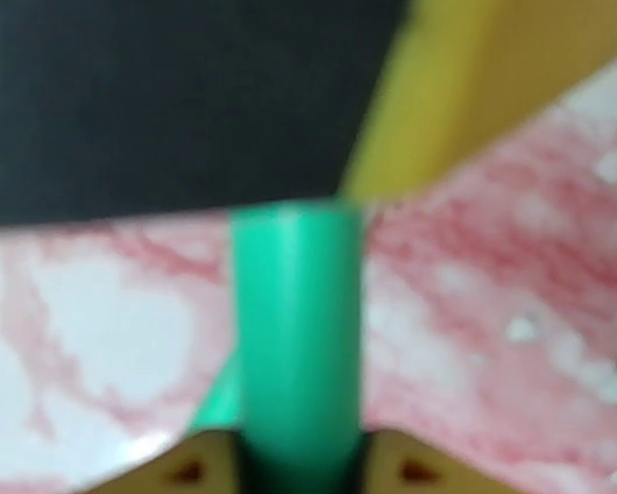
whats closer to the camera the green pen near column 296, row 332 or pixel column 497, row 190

green pen near column 296, row 332

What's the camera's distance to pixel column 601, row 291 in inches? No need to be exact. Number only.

7

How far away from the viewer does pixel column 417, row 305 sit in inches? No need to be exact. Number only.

8

